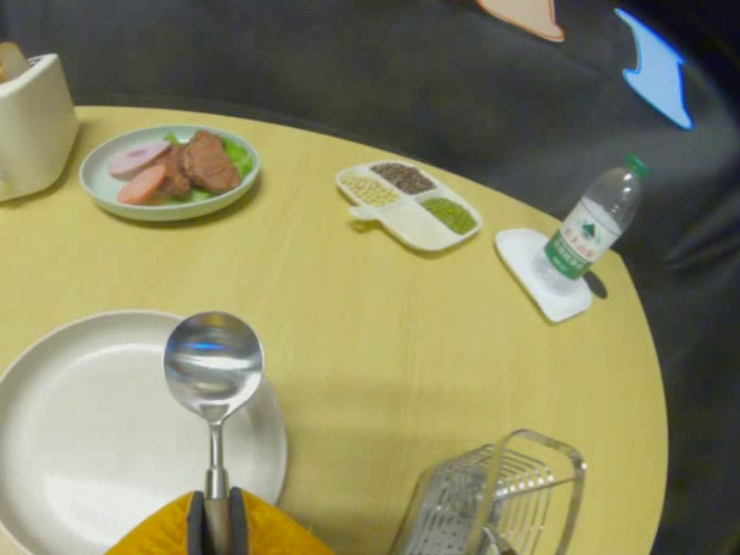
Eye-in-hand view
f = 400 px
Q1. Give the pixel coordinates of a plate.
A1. (68, 443)

